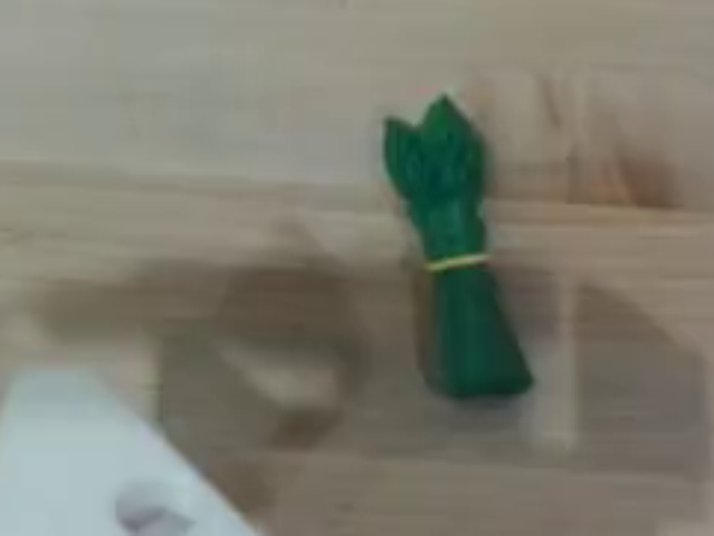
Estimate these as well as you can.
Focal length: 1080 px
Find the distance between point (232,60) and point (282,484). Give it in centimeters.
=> around 14.7 cm
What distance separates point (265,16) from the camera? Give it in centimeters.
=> around 37.9 cm
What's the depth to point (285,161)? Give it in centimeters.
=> around 37.4 cm
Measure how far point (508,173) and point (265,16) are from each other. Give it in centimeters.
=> around 10.2 cm
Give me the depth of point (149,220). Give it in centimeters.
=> around 36.8 cm
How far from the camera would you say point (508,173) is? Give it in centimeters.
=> around 37.9 cm
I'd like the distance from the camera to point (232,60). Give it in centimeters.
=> around 37.7 cm
